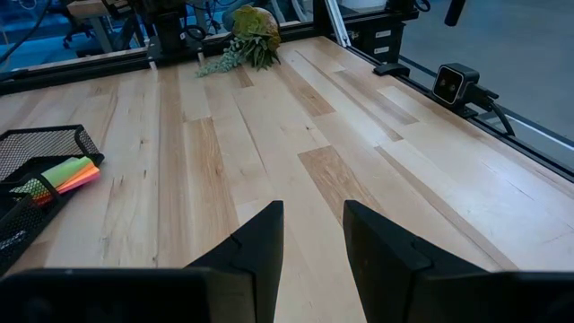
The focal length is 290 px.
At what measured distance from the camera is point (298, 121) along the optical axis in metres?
0.420

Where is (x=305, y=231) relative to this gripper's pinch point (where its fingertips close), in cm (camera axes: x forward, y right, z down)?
(15.8, 0.5, 4.3)

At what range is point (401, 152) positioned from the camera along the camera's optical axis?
346 millimetres

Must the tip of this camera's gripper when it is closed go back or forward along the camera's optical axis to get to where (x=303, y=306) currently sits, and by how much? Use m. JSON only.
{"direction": "forward", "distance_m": 0.105}

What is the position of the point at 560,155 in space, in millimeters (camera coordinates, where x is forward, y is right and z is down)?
(323, 305, -10)

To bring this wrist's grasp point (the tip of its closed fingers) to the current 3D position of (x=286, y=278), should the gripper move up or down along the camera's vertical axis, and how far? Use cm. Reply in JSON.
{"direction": "down", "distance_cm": 7.3}

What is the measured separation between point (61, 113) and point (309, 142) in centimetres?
44.7

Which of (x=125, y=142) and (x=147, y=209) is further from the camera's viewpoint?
(x=125, y=142)

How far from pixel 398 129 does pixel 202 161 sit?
25.8 cm

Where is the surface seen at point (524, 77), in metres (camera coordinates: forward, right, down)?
(1.954, 1.600, -0.591)

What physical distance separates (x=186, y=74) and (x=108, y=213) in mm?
386

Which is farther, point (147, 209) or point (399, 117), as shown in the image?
point (399, 117)

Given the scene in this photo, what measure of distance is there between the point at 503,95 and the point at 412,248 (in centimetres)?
259.4

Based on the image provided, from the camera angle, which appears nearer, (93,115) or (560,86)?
(93,115)

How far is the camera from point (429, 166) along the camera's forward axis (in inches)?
12.75

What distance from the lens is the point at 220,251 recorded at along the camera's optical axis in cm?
6.7

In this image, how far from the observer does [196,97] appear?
51.1cm

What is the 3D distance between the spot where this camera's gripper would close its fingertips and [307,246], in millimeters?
155

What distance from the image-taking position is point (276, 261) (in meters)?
0.085

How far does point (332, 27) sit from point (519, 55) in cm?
200.7

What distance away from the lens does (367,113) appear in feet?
1.381

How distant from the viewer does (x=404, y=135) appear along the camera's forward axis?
37.2 cm

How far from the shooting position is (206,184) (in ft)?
1.077

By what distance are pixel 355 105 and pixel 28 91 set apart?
0.660 meters

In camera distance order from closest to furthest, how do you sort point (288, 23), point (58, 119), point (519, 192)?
point (519, 192)
point (58, 119)
point (288, 23)

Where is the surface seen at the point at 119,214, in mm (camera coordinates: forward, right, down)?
(302, -177, 53)

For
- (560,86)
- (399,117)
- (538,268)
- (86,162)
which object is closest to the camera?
(538,268)
